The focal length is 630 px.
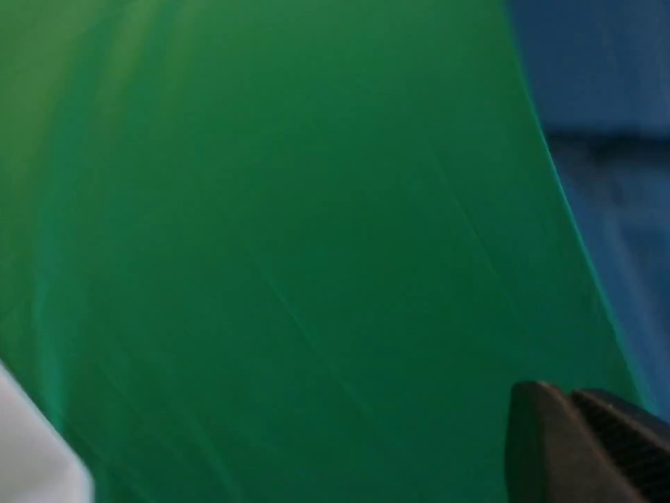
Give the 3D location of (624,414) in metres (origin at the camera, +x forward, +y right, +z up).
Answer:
(0.101, 0.046, -0.026)

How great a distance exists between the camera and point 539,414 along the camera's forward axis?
3.96 inches

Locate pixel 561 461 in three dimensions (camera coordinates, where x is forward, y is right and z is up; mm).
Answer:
(87, 31, -29)

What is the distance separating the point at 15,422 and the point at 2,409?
0.059 feet

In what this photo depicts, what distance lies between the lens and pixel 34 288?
57.5cm

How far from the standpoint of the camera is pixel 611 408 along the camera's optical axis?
0.10 m

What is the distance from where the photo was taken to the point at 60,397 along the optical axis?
60.4cm

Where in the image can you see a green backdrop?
[264, 244]

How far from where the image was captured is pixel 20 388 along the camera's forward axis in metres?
0.60

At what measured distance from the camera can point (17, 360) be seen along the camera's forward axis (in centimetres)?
59.4

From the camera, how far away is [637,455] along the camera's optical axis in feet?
0.29

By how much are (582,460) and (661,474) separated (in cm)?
1.0

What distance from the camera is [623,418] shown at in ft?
0.33

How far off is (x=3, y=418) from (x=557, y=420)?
2.026ft
